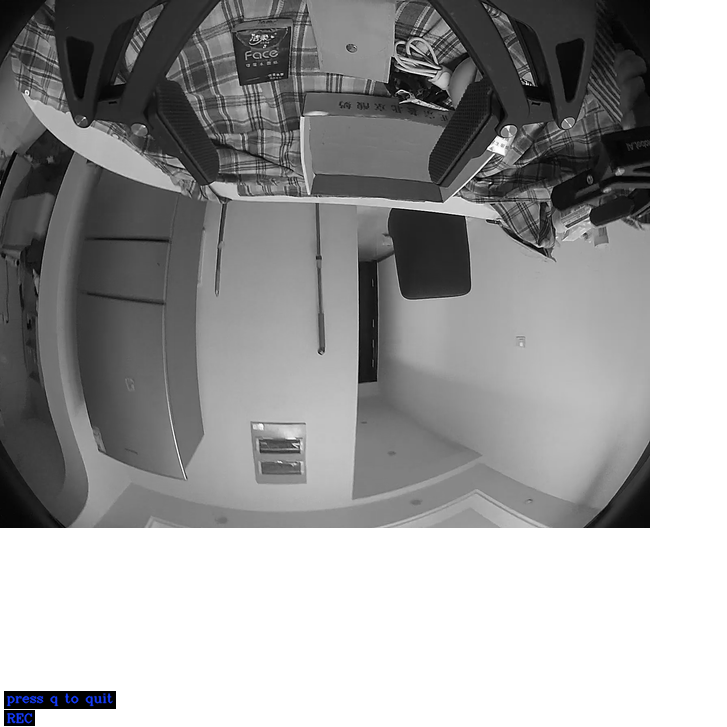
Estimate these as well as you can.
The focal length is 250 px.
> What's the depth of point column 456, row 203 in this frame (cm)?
50.0 centimeters
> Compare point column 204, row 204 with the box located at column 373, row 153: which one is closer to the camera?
the box located at column 373, row 153
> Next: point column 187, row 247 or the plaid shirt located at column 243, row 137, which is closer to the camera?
the plaid shirt located at column 243, row 137
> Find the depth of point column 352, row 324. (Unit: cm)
143.9 centimeters
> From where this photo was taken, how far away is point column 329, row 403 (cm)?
130.9 centimeters
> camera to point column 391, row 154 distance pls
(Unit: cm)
34.1 centimeters
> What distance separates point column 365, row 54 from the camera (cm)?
16.5 centimeters
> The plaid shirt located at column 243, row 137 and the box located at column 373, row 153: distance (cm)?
18.8 centimeters
